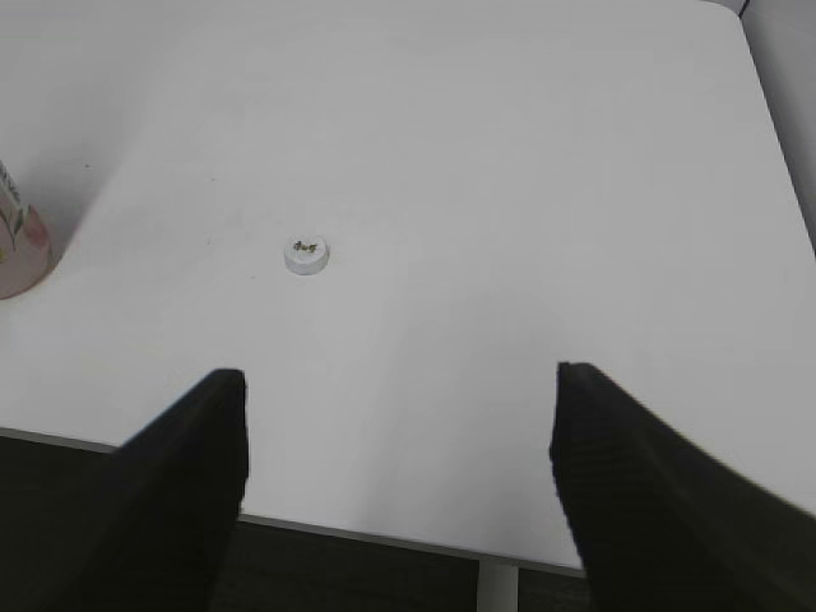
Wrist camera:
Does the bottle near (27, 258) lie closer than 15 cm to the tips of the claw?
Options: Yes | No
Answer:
No
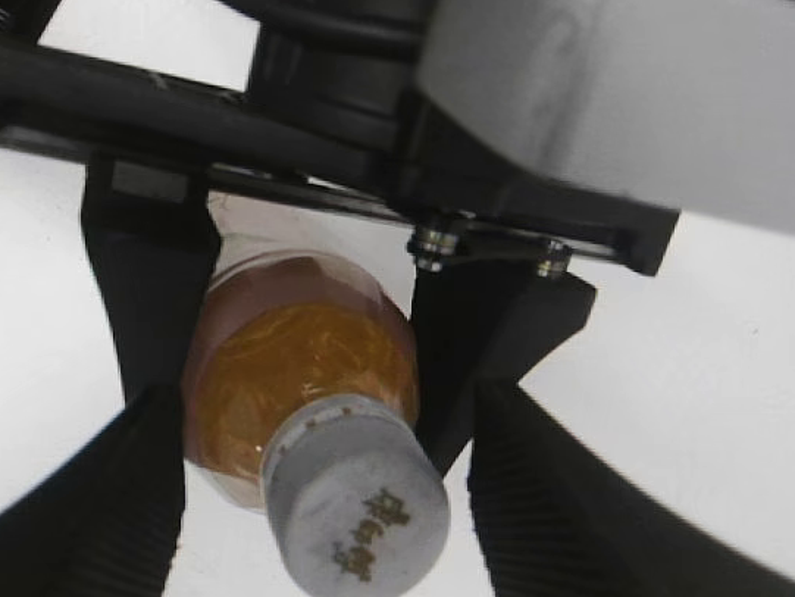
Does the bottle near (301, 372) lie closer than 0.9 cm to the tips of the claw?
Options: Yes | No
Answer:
No
